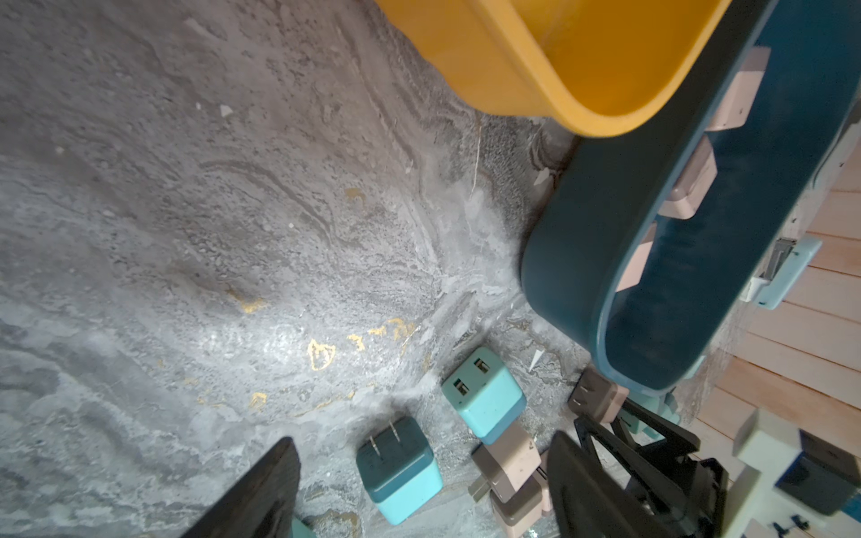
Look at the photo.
Prompt: From the end effector's own viewpoint, up or down to point at the yellow bin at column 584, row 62?
Response: Up.

Prompt: teleop check: sideways distance from claw to the blue box at column 482, row 391?
Response: Right 1.4 in.

Prompt: How far does the TCP still need to travel forward to reach the level of the blue box at column 482, row 391?
Response: 2.7 in.

Prompt: Does the yellow bin lie on the left-hand or right-hand side of the gripper?
Response: Right.

Prompt: Distance from the jaw tips to the yellow bin along the approach axis?
Response: 3.8 in.

